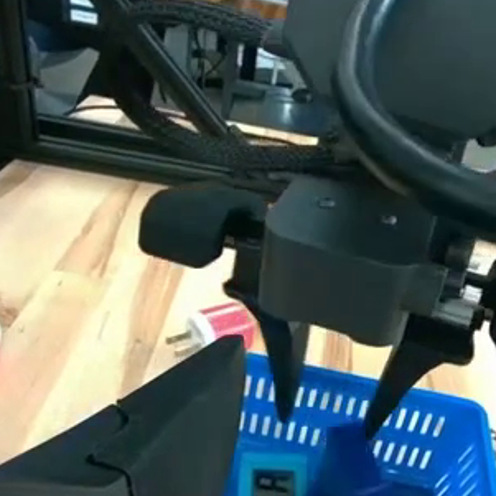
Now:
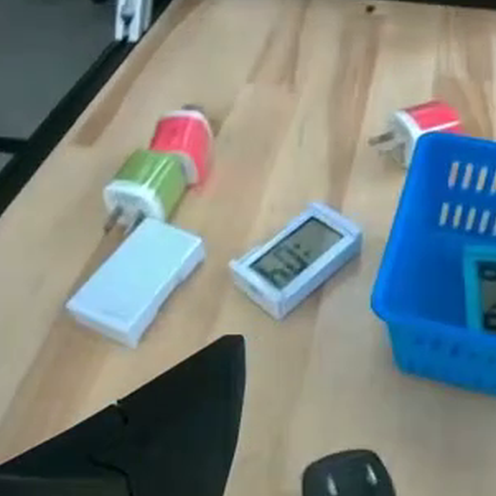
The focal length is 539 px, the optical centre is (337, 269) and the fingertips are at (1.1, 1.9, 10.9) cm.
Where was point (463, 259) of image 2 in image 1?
[241, 467]
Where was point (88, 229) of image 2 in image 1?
out of view
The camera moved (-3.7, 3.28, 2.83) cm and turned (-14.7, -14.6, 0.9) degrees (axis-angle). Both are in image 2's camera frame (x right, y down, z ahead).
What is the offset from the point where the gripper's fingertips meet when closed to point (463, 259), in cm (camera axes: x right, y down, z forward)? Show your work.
Same point in image 1: (241, 467)
Lens distortion: small
With the camera's turn undone = (241, 467) rotated by (14.7, 14.6, -0.9) degrees = (384, 319)
Disparity in x = 384 - 463 = -79 px
Pixels from centre = 384 - 337 = 47 px
Depth = (focal length × move right - pixels from centre × move ahead) / disparity = (539 × (-3.7) - 47 × 2.83) / (-79) = (-1994.3 - 133.01) / (-79) = -2127.31 / (-79) = 26.9 cm
Right of the camera = (x - centre x) × depth / focal length = (463 - 337) × 26.9 / 539 = 6.3 cm
Down from the camera = (y - centre y) × depth / focal length = (259 - 269) × 26.9 / 539 = -0.5 cm
From the fingertips = (right, down, depth) - fingertips = (6.3, -0.5, 26.9) - (1.1, 1.9, 10.9) = (5.2, -2.4, 16.0) cm
If I closed now, would that point be between the fingertips? no
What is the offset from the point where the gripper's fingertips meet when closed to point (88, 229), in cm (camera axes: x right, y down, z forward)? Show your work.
Same point in image 1: out of view, so can't triangulate
Depth by eye ≈ 29.1 cm
Right of the camera ≈ -13.6 cm
Down from the camera ≈ -2.2 cm
From the fingertips = (right, down, depth) - fingertips = (-13.6, -2.2, 29.1) - (1.1, 1.9, 10.9) = (-14.7, -4.1, 18.2) cm
If I closed now, would that point be between the fingertips? no
